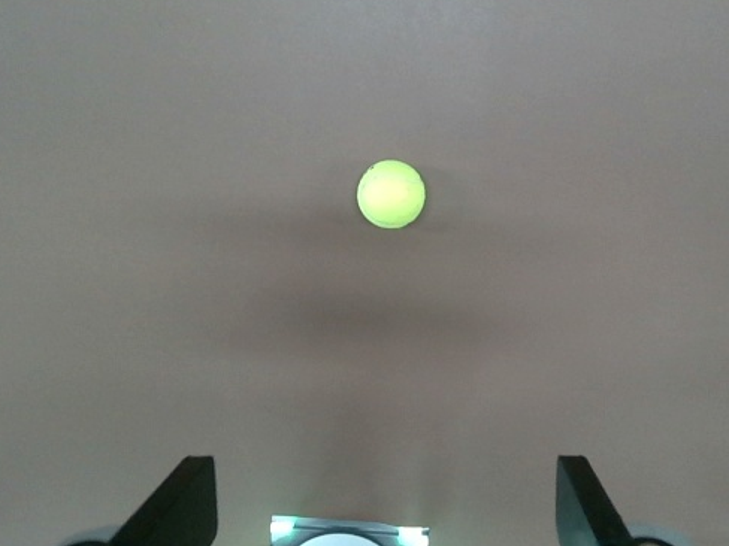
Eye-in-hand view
Edge to edge, the tennis ball spans 6 centimetres.
